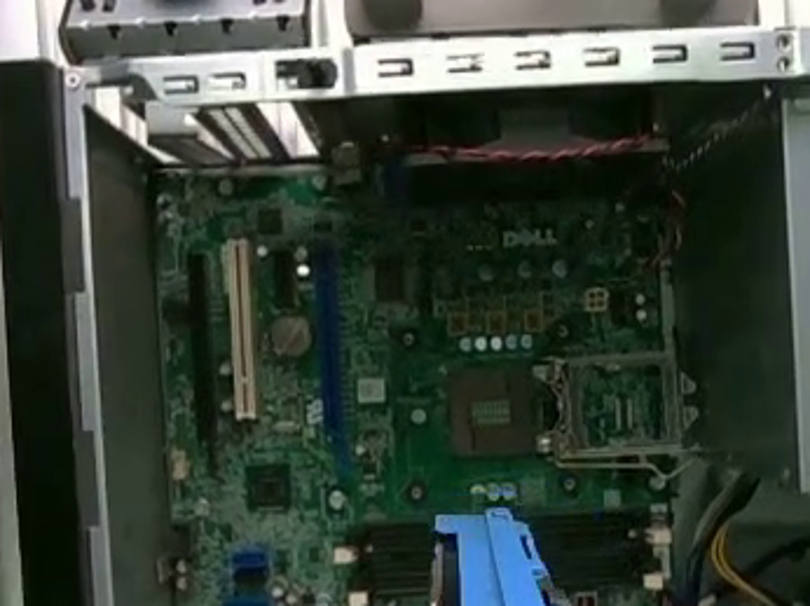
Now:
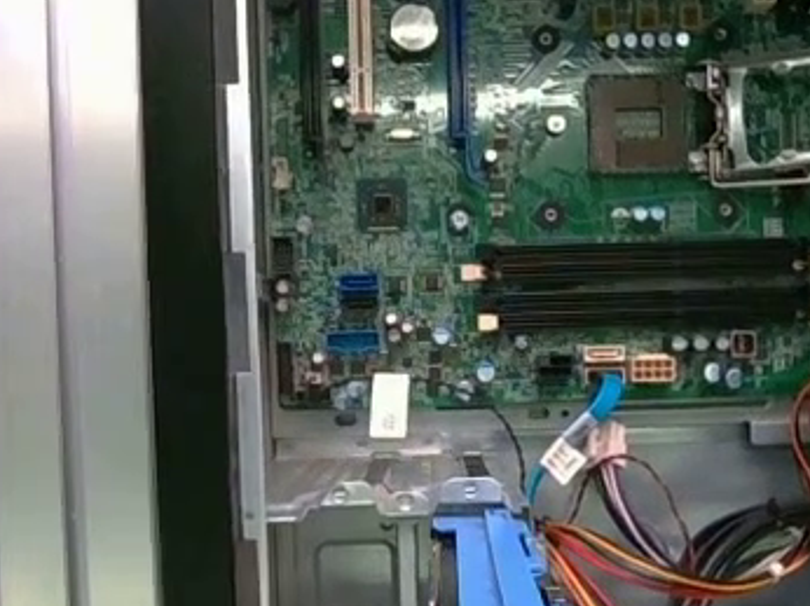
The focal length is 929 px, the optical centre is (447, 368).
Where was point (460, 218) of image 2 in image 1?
[337, 498]
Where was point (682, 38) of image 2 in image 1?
[526, 340]
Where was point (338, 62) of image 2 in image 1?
[225, 364]
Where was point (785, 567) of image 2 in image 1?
out of view
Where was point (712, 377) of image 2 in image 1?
out of view
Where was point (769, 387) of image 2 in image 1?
out of view
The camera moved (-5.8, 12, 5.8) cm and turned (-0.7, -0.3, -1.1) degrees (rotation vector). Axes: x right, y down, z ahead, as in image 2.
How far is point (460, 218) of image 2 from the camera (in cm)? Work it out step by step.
In image 1: (337, 498)
Lens distortion: small
Without the rotation = (337, 498) rotated by (0.7, 0.3, 1.1) degrees = (340, 484)
Parallax in y = 484 - 218 = 266 px
Pixels from centre = 484 - 368 = 116 px
Depth = (focal length * move down - pixels from centre * move ahead) / parallax = (929 * 12 - 116 * 5.8) / 266 = (11148 - 672.8) / 266 = 10475.2 / 266 = 39.4 cm
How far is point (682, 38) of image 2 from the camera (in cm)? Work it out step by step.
In image 1: (526, 340)
Lens distortion: small
Without the rotation = (526, 340) rotated by (0.7, 0.3, 1.1) degrees = (532, 330)
Parallax in y = 330 - 38 = 292 px
Pixels from centre = 330 - 368 = -38 px
Depth = (focal length * move down - pixels from centre * move ahead) / parallax = (929 * 12 - (-38) * 5.8) / 292 = (11148 - (-220.4)) / 292 = 11368.4 / 292 = 38.9 cm
